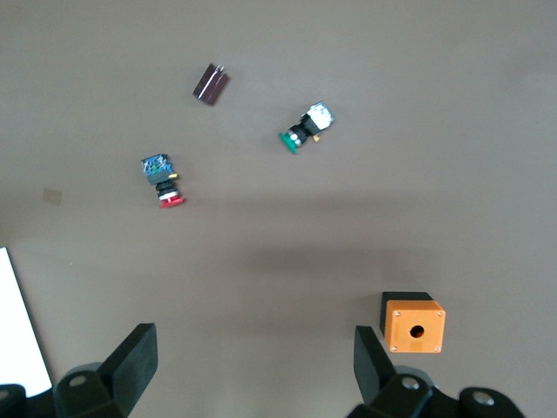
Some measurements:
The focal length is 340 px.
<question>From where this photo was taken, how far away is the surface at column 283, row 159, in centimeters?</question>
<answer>51.7</answer>
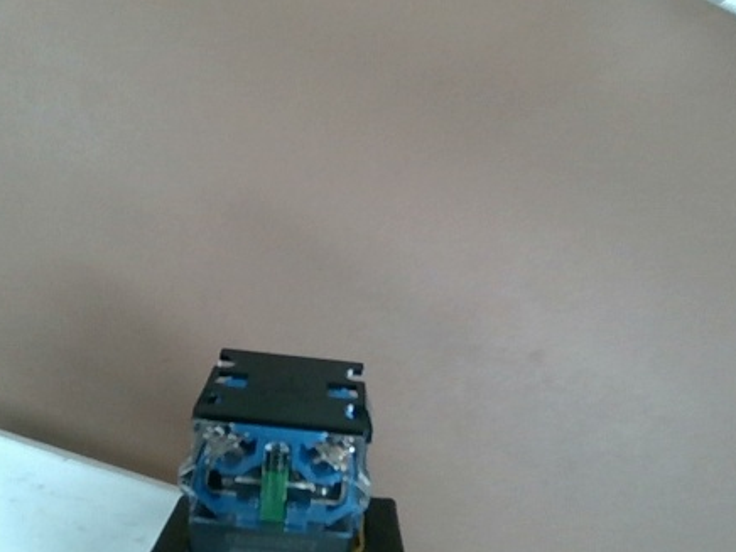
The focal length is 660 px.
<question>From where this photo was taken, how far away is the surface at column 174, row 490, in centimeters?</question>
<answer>26.9</answer>
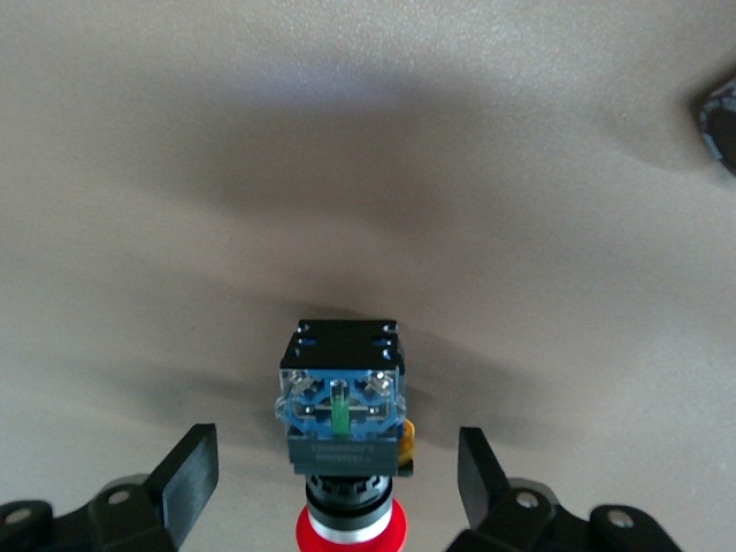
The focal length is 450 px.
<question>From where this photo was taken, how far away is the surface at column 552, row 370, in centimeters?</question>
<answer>14.7</answer>
